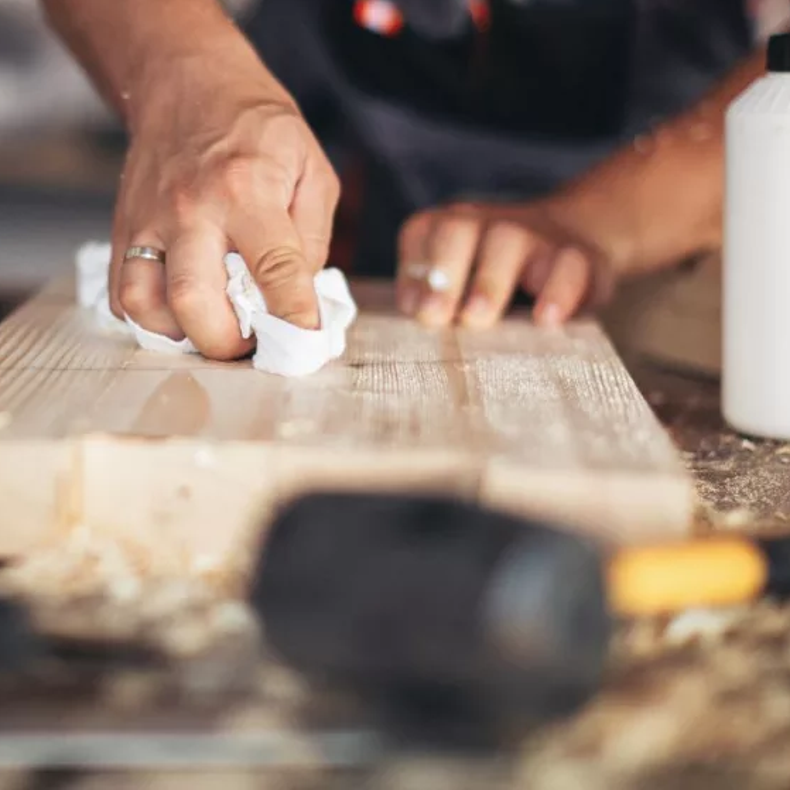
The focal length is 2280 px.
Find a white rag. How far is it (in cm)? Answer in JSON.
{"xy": [249, 314], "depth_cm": 100.2}
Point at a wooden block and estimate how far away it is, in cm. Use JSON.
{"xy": [256, 437], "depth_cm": 85.4}
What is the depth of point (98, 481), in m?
0.841
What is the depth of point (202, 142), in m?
1.077
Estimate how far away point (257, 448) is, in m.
0.838
